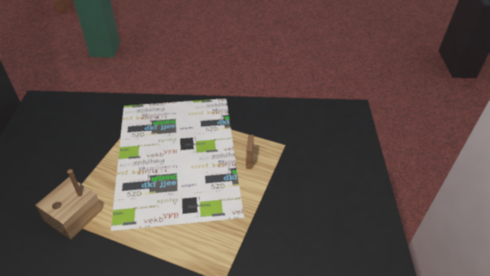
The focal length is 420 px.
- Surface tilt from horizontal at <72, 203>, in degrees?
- 0°.
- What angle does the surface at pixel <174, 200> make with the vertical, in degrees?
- 90°.
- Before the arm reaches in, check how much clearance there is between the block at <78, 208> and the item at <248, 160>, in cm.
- 25.0 cm.
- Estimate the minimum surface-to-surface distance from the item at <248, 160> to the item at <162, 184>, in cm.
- 1.6 cm.
